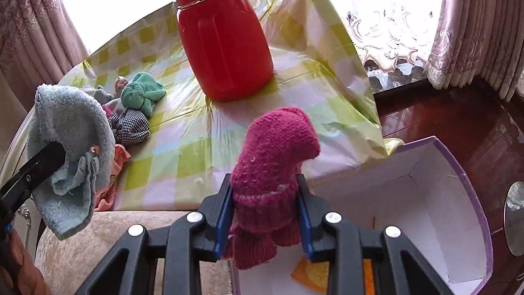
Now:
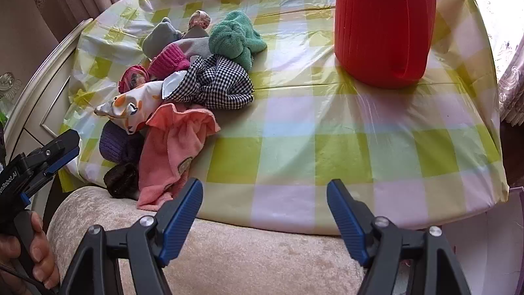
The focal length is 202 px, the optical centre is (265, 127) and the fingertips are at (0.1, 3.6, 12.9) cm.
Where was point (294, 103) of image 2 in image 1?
[172, 130]
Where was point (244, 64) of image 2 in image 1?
[145, 111]
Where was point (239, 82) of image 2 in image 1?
[139, 124]
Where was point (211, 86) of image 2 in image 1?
[121, 130]
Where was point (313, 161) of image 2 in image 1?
[177, 163]
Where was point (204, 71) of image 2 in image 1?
[118, 121]
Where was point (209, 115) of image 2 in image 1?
[121, 148]
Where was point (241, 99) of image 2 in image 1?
[141, 134]
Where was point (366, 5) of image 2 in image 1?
[193, 47]
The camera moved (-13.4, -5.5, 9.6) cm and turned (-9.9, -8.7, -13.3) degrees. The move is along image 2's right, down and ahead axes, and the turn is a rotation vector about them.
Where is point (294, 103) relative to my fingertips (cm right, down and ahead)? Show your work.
Match in image 1: (172, 130)
Lens distortion: too large to triangulate
Estimated depth: about 23.8 cm
Right of the camera = (x - centre x) * depth / focal length = (294 - 265) * 23.8 / 202 = 3.4 cm
Down from the camera = (y - centre y) * depth / focal length = (103 - 127) * 23.8 / 202 = -2.8 cm
From the fingertips = (right, down, depth) - fingertips = (3.4, -2.8, 23.8) - (0.1, 3.6, 12.9) = (3.3, -6.4, 10.9) cm
Between the fingers? no
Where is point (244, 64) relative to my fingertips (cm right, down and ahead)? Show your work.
Match in image 1: (145, 111)
Lens distortion: too large to triangulate
Estimated depth: about 27.8 cm
Right of the camera: about -3.0 cm
Down from the camera: about -8.9 cm
From the fingertips = (right, down, depth) - fingertips = (-3.0, -8.9, 27.8) - (0.1, 3.6, 12.9) = (-3.1, -12.5, 14.9) cm
Between the fingers? no
